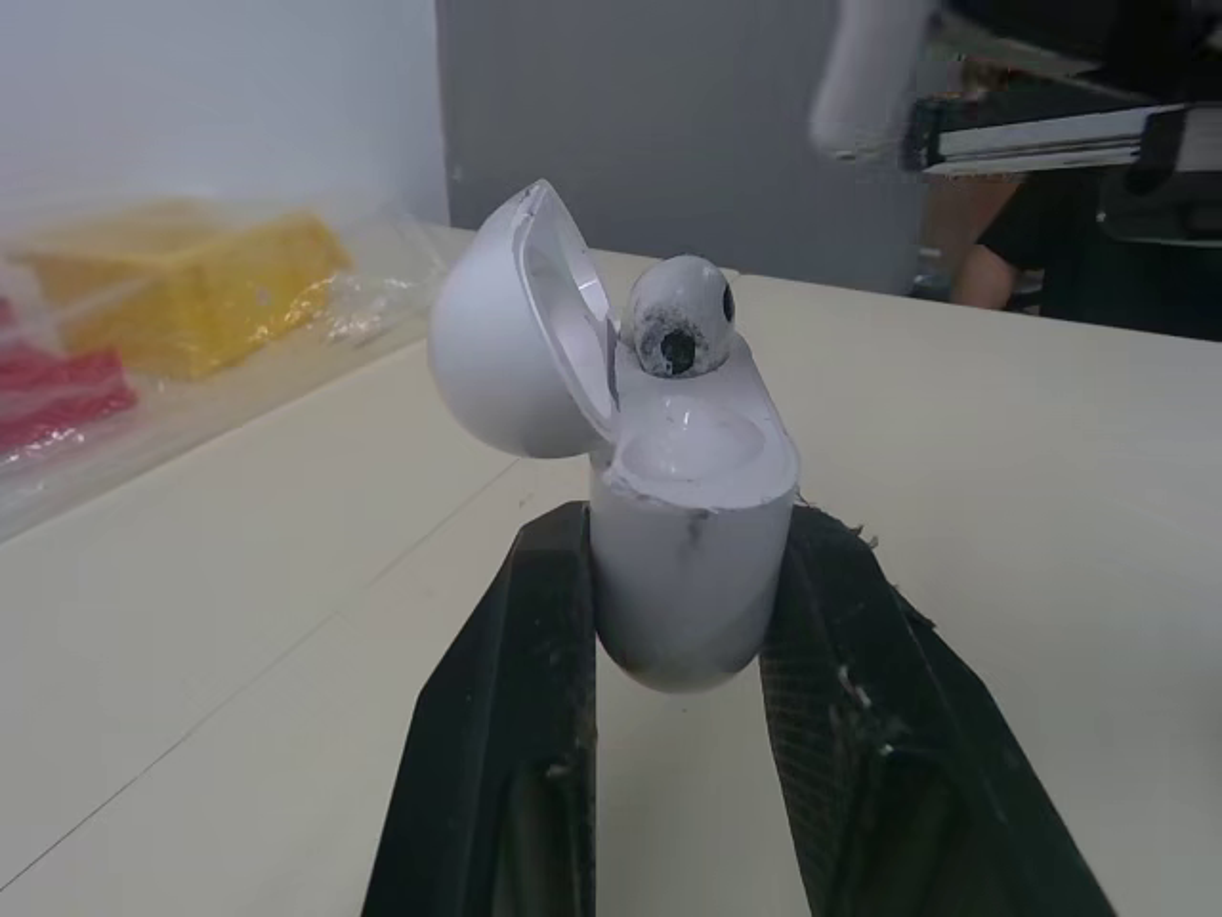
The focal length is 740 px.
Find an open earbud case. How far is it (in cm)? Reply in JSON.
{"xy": [692, 501], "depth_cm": 6.7}
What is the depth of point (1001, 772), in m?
0.058
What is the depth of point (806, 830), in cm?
7.0
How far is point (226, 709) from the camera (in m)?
0.205
